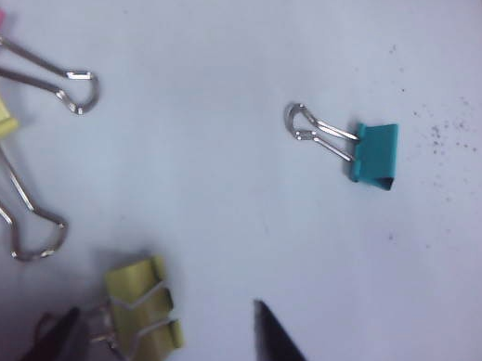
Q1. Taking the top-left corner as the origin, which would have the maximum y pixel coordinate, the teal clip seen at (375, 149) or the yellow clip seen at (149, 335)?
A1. the yellow clip

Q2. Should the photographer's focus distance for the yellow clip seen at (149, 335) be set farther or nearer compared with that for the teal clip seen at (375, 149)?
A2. nearer

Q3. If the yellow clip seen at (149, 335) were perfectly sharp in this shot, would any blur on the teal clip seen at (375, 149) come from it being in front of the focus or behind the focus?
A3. behind the focus

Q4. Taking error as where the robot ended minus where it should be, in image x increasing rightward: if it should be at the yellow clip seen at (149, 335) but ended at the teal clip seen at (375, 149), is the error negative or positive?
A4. positive

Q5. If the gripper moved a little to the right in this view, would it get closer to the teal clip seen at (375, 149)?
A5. yes

